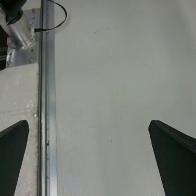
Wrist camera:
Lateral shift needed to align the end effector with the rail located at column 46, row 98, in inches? left by 4.0 in
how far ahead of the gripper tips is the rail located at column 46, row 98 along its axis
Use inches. 9.2 in
